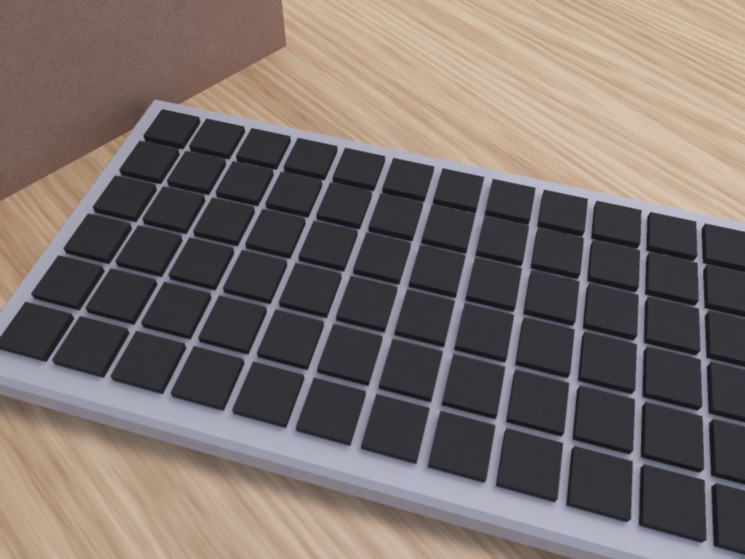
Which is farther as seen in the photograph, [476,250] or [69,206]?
[69,206]

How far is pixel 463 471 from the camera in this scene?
170mm

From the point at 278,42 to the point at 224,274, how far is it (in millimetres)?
143

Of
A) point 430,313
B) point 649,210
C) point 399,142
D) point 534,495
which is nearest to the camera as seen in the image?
point 534,495

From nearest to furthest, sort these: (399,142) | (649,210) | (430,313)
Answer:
1. (430,313)
2. (649,210)
3. (399,142)

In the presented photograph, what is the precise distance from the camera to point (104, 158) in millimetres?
257

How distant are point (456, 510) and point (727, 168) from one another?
19.1 cm

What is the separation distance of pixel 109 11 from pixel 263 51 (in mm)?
80

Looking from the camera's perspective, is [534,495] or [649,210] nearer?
[534,495]

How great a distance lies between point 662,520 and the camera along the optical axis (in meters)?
0.16

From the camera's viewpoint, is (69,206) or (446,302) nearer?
(446,302)

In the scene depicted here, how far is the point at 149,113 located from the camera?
0.25m

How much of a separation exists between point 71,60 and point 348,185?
11.1cm

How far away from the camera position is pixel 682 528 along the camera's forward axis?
16.2 centimetres

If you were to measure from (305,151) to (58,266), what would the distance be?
0.10 meters

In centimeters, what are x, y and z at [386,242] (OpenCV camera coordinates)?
(0.5, -1.3, 21.4)

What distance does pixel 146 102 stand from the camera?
26.5cm

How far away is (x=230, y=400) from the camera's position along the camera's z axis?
0.18 meters

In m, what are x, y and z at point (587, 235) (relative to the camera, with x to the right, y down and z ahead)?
(0.076, -0.015, 0.222)

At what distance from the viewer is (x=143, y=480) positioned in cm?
18.3

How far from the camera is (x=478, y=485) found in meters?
0.17

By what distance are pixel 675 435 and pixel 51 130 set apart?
9.44 inches

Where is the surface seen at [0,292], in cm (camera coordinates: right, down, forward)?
(-13.0, 0.4, 21.9)
